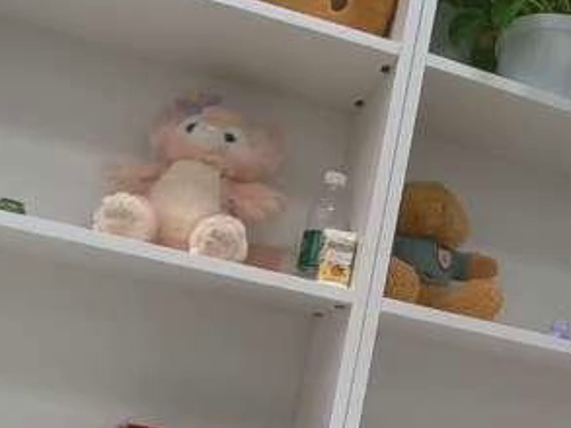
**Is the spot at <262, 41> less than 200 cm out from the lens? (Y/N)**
Y

